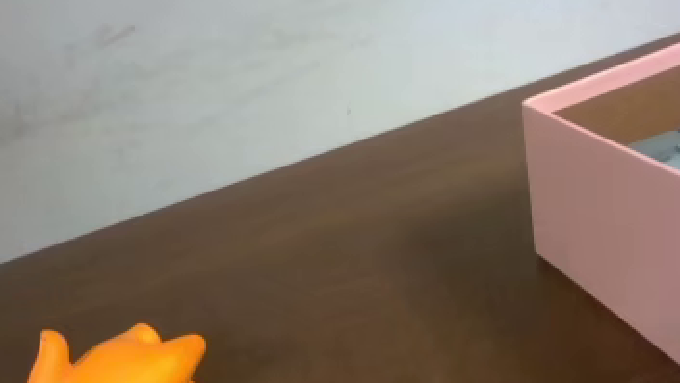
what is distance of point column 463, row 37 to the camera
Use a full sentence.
Along the camera's viewing axis, point column 463, row 37 is 63.5 cm out.

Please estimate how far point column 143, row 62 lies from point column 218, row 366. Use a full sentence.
The Euclidean distance from point column 143, row 62 to point column 218, row 366 measures 31.1 cm.

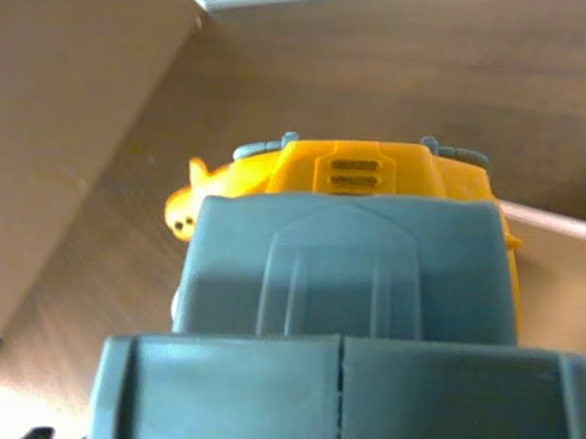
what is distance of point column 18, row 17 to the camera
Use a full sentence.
Along the camera's viewing axis, point column 18, row 17 is 77.3 cm out.

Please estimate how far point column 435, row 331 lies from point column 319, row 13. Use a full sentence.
The Euclidean distance from point column 435, row 331 to point column 319, row 13 measures 64.6 cm.

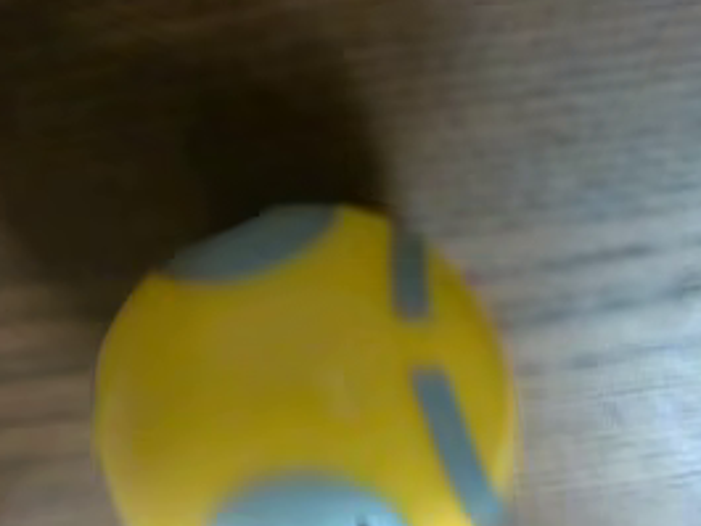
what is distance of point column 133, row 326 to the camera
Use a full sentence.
Along the camera's viewing axis, point column 133, row 326 is 10.6 cm out.

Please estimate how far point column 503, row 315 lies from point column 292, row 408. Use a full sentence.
The Euclidean distance from point column 503, row 315 to point column 292, row 408 measures 6.4 cm.

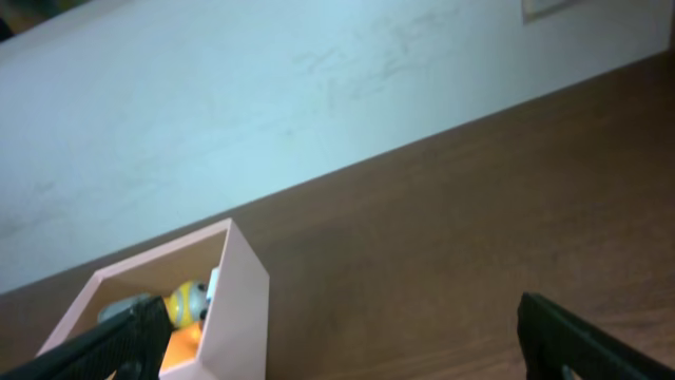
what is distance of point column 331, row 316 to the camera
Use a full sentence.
Along the camera's viewing axis, point column 331, row 316 is 36.4 cm out.

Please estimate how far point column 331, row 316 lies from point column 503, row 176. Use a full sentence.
The Euclidean distance from point column 331, row 316 to point column 503, row 176 measures 28.7 cm.

